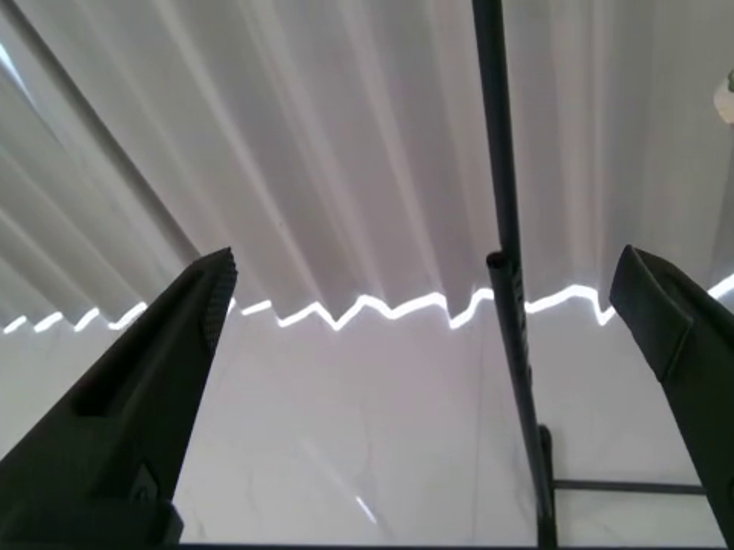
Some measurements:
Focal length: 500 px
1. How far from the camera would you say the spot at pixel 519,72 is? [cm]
approximately 96.8 centimetres
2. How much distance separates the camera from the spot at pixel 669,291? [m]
approximately 0.188 metres
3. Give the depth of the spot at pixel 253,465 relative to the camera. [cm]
approximately 126.5 centimetres
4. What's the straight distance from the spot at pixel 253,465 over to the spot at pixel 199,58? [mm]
approximately 965 millimetres
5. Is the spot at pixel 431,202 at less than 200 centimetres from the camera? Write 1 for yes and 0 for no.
1
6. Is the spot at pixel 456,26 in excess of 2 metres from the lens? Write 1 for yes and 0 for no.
0
